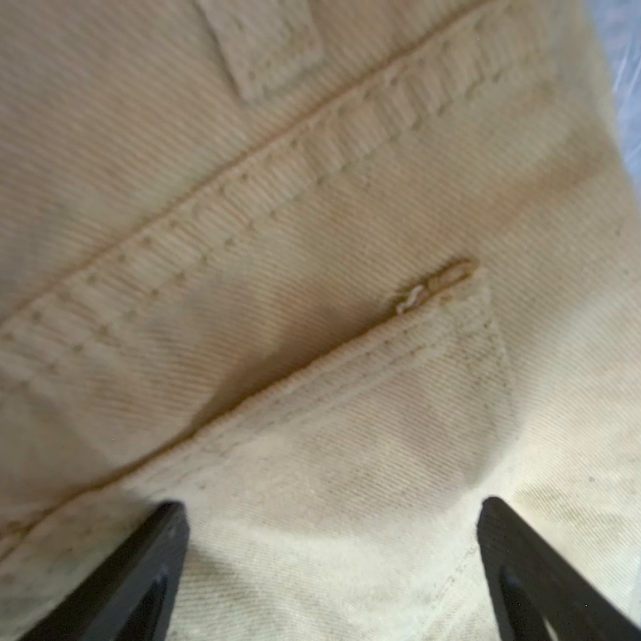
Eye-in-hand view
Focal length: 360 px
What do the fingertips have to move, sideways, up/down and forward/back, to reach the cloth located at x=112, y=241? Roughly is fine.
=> left by 4 centimetres, up by 7 centimetres, forward by 0 centimetres
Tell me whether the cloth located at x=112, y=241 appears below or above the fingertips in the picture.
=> above
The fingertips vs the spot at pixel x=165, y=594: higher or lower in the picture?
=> higher
